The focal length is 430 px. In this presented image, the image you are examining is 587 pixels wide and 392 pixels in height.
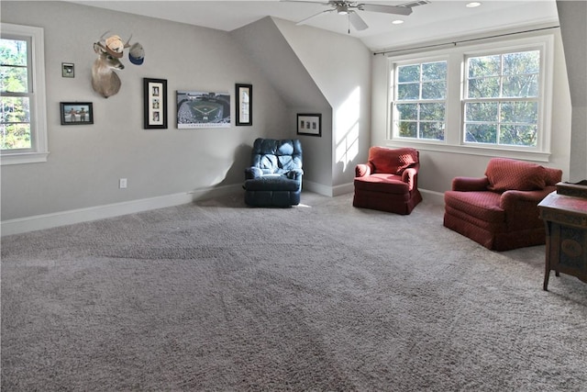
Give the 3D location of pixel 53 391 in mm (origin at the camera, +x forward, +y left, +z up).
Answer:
(2088, 1160, -945)

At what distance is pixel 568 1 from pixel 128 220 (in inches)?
187

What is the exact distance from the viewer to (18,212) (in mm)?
4621

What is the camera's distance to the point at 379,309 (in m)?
2.93

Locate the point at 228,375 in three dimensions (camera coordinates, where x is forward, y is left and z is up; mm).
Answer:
(2217, 332, -918)

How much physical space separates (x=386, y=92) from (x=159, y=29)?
343 cm

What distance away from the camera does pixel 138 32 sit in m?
5.30

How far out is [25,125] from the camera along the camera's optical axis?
15.1 feet

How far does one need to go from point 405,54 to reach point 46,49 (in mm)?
4665

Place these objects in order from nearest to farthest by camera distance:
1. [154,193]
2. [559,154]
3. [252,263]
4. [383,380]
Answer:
1. [383,380]
2. [252,263]
3. [559,154]
4. [154,193]

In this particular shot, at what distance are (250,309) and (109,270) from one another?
1.46 metres

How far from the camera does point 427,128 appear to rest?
631cm

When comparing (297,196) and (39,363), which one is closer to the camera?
(39,363)

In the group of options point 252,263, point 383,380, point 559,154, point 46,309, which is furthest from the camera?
point 559,154

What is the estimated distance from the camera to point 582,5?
3.06 m

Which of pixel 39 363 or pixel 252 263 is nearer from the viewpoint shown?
pixel 39 363

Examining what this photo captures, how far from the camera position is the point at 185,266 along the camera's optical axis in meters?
3.74

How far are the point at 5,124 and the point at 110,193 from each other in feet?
4.36

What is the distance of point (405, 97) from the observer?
656 centimetres

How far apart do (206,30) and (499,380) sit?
17.8 ft

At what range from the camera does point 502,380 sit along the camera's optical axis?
7.13 feet

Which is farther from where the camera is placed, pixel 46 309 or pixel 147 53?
pixel 147 53

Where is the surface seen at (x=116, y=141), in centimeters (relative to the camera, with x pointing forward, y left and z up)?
(529, 216, 66)
